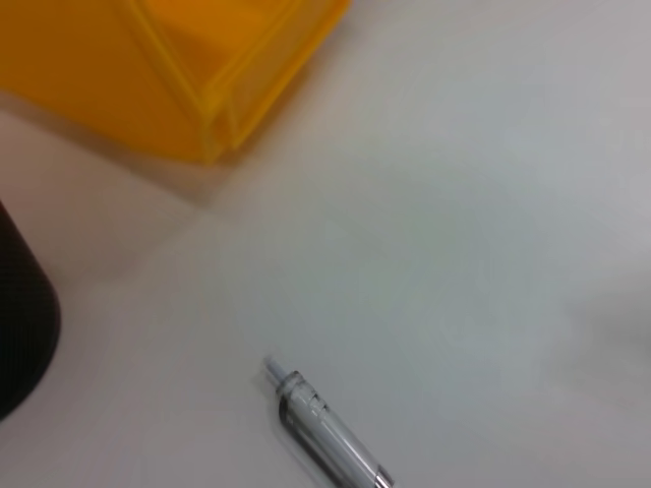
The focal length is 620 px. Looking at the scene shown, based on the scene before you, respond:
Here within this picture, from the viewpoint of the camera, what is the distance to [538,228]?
268mm

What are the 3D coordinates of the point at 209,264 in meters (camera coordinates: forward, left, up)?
(0.251, 0.044, -0.007)

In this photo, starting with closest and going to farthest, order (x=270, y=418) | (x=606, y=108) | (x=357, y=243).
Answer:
(x=270, y=418)
(x=357, y=243)
(x=606, y=108)

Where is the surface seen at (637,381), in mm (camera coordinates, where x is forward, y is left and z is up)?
(232, -118, -50)

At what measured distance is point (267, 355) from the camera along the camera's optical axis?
23.2 cm

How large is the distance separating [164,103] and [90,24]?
0.03m

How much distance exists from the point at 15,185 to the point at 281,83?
0.12 m

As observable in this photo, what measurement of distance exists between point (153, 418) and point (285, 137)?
5.45 inches

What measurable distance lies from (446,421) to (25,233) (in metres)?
0.18

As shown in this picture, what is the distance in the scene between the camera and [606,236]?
26.7 cm

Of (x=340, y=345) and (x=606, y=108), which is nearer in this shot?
(x=340, y=345)

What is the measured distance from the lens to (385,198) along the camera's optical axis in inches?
10.73

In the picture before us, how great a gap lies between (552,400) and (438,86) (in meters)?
0.16

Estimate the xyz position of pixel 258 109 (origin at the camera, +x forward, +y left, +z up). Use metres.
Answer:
(0.252, 0.024, 0.056)

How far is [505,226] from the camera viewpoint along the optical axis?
268 millimetres

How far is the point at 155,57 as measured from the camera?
0.20 metres

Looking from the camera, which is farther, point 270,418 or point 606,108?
point 606,108

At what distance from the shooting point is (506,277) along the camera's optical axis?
25.4 centimetres

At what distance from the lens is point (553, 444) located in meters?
0.22

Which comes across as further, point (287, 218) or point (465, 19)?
point (465, 19)

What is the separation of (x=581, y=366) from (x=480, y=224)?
70 mm

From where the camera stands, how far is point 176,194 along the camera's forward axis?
0.27m

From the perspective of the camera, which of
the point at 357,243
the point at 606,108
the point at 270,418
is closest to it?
the point at 270,418
